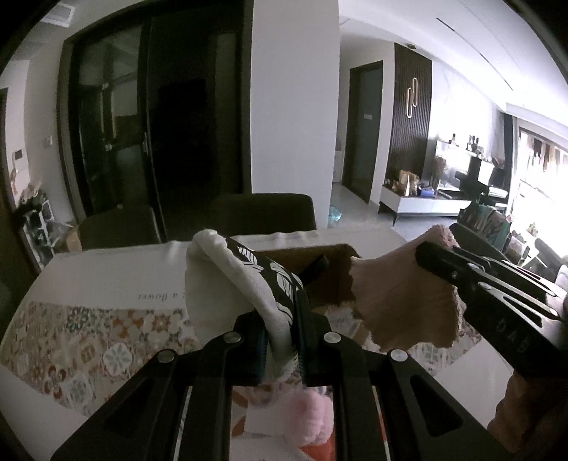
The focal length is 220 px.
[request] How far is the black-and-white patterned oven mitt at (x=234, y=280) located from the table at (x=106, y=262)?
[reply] About 73.4 cm apart.
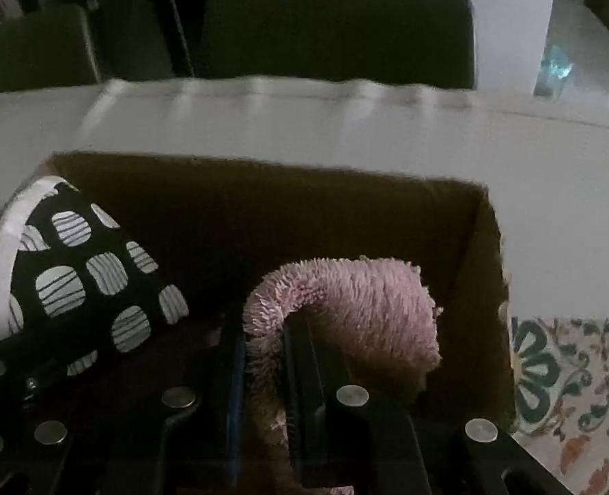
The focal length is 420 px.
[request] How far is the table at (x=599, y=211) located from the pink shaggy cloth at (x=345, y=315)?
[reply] About 35.5 cm apart.
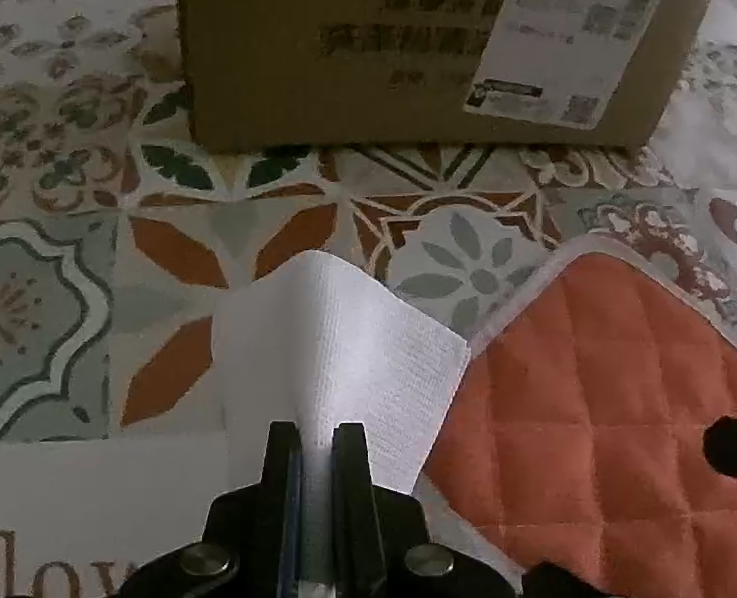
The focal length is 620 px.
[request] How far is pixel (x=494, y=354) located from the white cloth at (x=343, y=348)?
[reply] About 8.9 cm apart.
